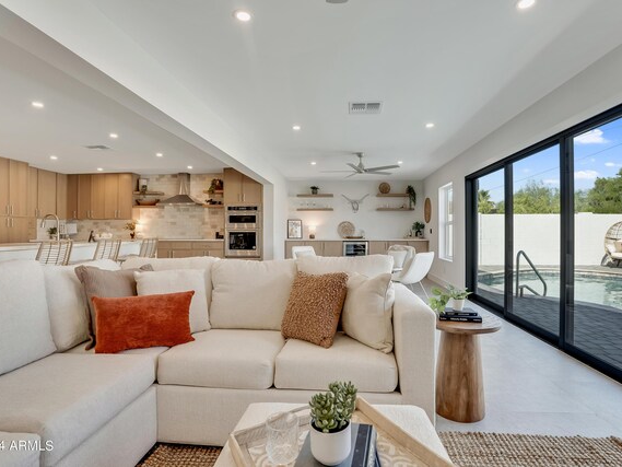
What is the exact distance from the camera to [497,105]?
358cm

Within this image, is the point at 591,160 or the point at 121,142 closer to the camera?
the point at 591,160

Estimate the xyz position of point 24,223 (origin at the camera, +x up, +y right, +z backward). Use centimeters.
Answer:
(19, -544, -661)

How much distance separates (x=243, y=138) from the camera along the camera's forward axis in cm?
497

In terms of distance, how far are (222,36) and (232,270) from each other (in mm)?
1694

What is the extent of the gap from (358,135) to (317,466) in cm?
450

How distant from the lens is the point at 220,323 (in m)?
2.32

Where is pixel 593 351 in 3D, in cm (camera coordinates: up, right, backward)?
(-101, 242, -277)

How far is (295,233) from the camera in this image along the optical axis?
8821 mm

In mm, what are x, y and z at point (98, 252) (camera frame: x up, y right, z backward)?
(-258, -2951, -4808)

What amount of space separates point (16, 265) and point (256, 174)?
171 inches

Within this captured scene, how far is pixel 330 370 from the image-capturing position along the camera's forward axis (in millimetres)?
1735

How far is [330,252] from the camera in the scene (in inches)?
329

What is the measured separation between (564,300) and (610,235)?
2.46ft

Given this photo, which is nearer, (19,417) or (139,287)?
(19,417)

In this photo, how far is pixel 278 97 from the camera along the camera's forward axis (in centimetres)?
351

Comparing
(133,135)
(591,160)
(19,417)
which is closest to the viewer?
(19,417)

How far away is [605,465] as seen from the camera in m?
1.56

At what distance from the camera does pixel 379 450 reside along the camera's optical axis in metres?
1.01

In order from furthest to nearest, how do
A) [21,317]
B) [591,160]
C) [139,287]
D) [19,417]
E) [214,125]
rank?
[214,125] → [591,160] → [139,287] → [21,317] → [19,417]

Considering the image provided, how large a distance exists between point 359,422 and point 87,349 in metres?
1.62

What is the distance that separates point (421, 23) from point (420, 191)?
6.76 meters
